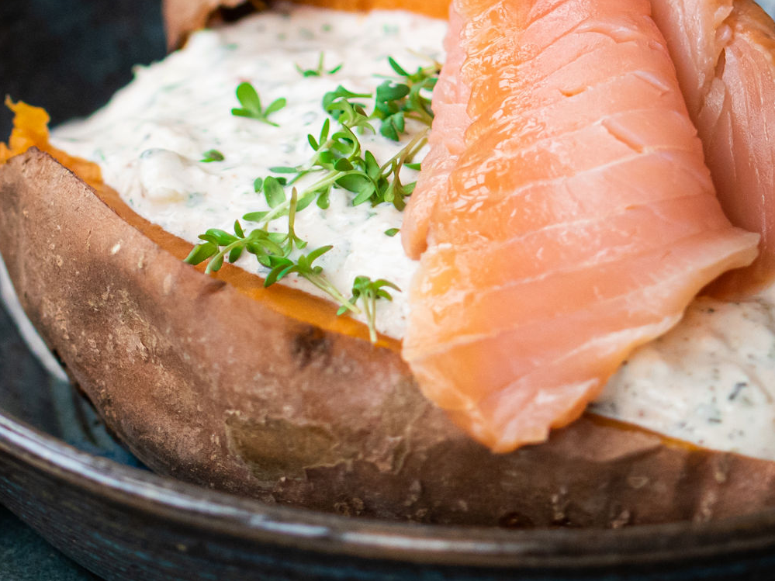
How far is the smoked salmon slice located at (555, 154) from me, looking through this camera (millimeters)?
Close to 328 mm.

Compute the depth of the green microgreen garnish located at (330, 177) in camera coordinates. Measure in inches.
Roughly 13.5 in from the viewpoint.

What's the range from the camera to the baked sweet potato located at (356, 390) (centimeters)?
31.8 cm, roughly.

